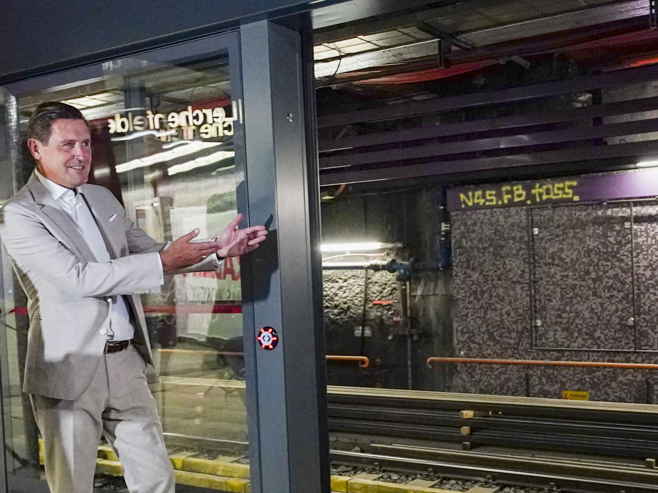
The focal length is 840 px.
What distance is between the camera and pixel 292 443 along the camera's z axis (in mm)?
3502

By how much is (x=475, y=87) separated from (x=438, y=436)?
3866 mm

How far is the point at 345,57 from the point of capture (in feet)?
24.9

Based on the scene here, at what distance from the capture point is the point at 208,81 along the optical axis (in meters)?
3.86

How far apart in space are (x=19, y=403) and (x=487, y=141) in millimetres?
5381

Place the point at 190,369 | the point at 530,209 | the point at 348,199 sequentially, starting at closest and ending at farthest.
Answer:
the point at 190,369 < the point at 530,209 < the point at 348,199

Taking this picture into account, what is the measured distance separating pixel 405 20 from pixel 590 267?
5.61 m

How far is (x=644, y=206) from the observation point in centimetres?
914

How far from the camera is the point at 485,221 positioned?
10.4 m

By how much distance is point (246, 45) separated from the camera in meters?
3.58

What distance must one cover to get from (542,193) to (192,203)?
21.2 feet

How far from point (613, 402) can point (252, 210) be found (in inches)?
242

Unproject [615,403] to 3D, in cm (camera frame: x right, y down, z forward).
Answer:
(280, 155, 812)

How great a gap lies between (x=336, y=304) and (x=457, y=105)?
486 centimetres

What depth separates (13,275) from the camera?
4541mm

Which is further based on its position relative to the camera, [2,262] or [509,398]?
[509,398]

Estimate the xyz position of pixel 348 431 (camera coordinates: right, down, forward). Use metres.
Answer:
(0.20, 1.91, 8.52)

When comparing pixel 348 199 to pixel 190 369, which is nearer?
pixel 190 369

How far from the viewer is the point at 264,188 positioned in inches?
139

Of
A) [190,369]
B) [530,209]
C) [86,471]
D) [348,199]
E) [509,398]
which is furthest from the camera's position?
[348,199]

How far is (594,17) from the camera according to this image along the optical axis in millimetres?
6399

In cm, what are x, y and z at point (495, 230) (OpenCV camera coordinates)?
(204, -19, 1033)
